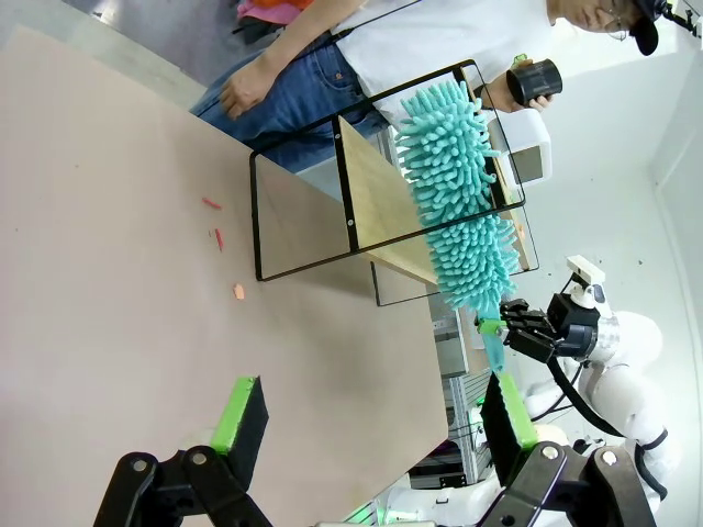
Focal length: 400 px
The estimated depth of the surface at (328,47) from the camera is 0.661 meters.
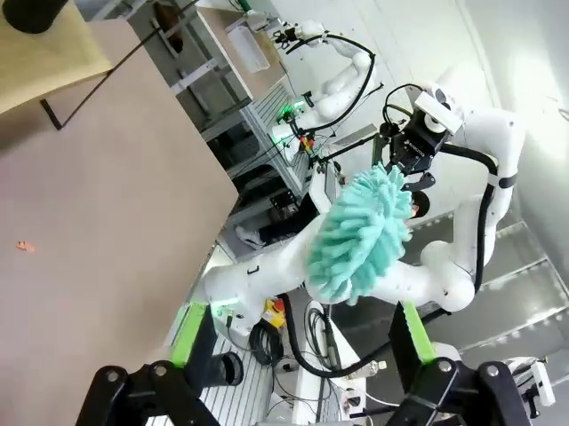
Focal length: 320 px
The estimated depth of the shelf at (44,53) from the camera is 0.278 meters.
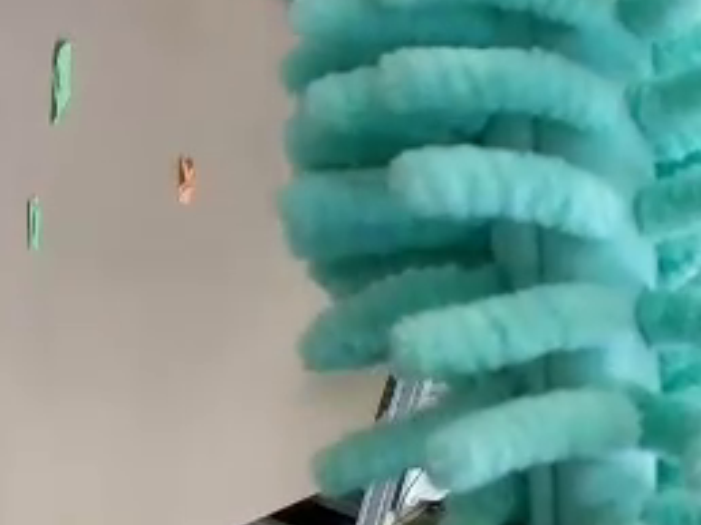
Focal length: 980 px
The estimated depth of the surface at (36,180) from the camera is 0.448 meters.
